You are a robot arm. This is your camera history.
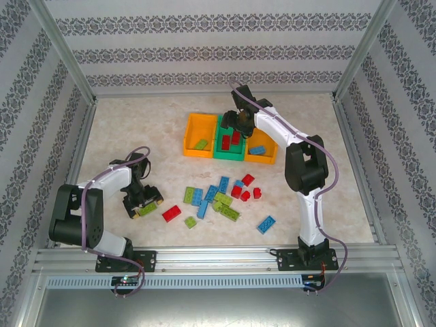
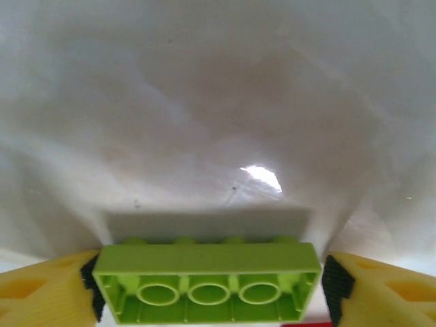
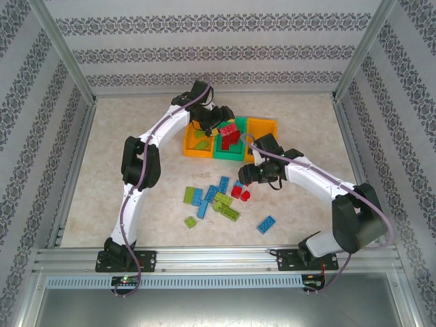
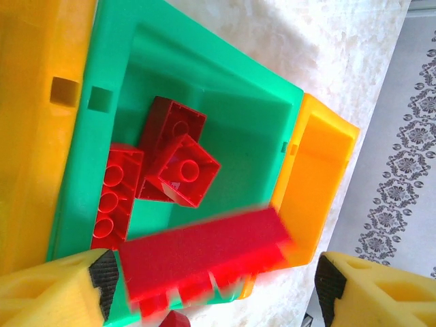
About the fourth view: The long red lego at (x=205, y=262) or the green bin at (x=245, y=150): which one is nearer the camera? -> the long red lego
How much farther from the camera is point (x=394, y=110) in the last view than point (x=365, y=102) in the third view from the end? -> 46.2 cm
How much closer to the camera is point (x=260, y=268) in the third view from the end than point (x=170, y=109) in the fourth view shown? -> 8.4 cm
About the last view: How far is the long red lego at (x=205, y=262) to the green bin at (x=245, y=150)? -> ~8.9 cm
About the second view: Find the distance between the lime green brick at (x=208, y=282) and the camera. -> ~8.1 cm
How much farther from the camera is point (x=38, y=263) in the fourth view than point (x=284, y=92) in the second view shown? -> 2.3 cm
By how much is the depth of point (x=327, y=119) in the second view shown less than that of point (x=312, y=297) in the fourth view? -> 58.1 cm
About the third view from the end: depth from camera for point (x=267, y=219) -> ~8.3 cm
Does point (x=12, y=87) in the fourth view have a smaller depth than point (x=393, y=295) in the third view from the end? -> no
